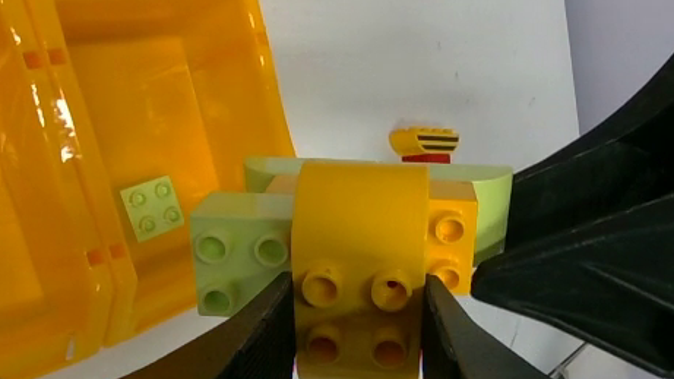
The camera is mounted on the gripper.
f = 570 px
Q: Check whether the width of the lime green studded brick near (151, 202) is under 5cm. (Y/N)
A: Y
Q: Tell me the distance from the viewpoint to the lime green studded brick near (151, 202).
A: 33.1cm
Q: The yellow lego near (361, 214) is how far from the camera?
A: 13.3cm
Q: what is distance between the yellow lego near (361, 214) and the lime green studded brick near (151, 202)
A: 23.7cm
